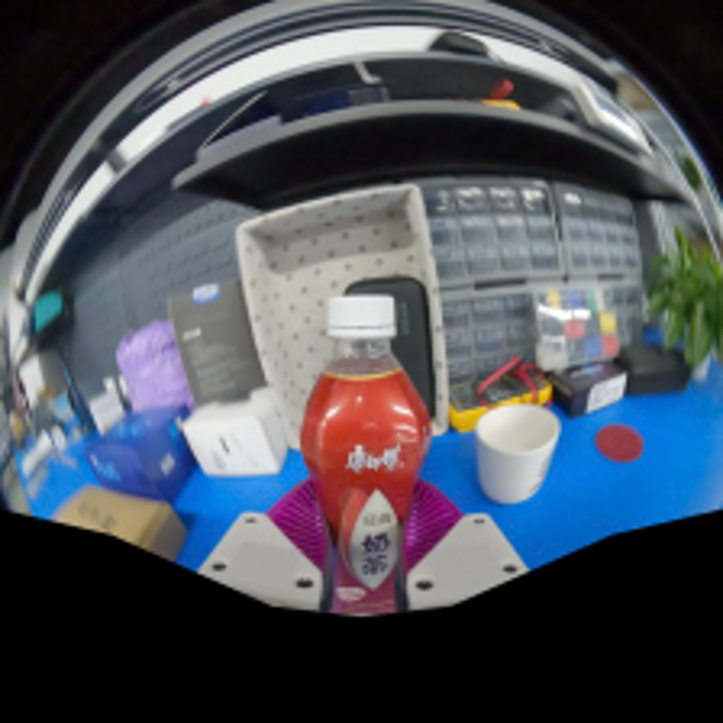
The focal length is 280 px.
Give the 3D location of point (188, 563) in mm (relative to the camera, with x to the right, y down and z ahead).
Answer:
(-201, 234, 205)

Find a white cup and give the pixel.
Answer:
[518, 450]

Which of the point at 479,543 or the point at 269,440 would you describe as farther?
the point at 269,440

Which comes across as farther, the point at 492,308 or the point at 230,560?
the point at 492,308

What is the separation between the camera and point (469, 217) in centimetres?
38.5

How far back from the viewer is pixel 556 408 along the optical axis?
38.0 cm

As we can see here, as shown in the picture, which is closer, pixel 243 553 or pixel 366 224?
pixel 243 553

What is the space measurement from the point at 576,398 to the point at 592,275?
262 millimetres

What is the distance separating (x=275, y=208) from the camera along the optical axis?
1.817ft

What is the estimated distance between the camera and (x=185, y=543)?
0.773 feet

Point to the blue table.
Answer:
(631, 501)

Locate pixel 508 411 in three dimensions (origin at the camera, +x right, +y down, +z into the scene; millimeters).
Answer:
(157, 56, 274)

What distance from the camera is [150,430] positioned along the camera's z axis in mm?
330

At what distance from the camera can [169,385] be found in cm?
44.1

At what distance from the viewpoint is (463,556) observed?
6.6 cm

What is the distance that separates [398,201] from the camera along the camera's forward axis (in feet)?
1.105

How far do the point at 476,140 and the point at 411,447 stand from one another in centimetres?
46.2

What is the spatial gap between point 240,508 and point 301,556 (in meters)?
0.311

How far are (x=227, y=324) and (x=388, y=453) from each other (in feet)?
1.338

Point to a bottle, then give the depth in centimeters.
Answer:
[366,453], 9.6 centimeters
